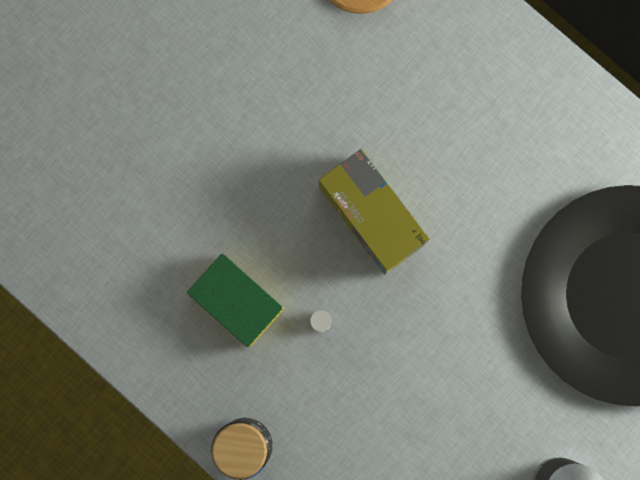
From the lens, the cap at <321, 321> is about one hundred forty-eight centimetres away.
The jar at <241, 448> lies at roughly one hundred thirty-nine centimetres from the camera.
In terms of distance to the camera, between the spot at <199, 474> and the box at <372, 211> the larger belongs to the spot at <199, 474>.
